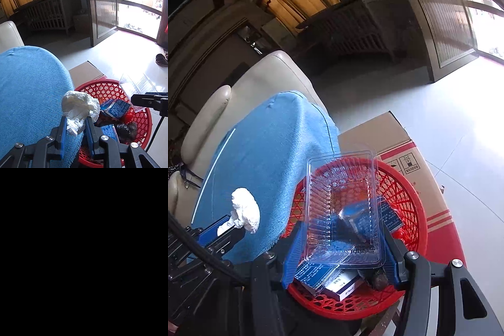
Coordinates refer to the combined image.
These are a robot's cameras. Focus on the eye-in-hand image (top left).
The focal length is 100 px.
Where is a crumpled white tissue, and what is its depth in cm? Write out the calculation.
Position in the image: (80, 105)
Edge pixels: (64, 115), (100, 107)
Apparent size = √((100 − 64)² + (115 − 107)²) = 37 px
True size ≈ 4.7 cm
Depth = focal length × true size ÷ apparent size = 100 × 4.7 ÷ 37 = 12.7 cm
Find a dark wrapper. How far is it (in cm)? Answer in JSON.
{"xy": [127, 130], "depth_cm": 23.5}
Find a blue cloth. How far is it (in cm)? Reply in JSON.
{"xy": [10, 99], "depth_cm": 23.7}
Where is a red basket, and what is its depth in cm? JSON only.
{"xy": [141, 122], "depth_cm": 22.9}
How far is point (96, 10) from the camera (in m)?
0.941
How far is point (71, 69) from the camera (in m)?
0.499
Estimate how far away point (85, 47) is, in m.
1.381
